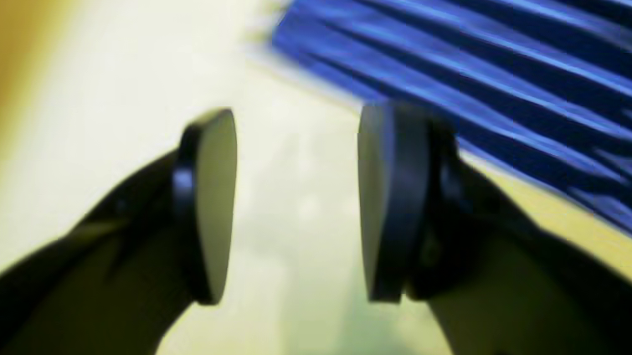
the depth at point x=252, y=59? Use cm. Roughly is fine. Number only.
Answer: 33
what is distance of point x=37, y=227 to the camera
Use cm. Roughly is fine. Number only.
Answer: 40
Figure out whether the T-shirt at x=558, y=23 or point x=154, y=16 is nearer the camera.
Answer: T-shirt at x=558, y=23
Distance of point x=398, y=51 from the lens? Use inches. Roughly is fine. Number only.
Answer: 12
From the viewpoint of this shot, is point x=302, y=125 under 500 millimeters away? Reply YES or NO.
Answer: YES
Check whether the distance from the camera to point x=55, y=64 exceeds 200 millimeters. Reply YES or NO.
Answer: YES
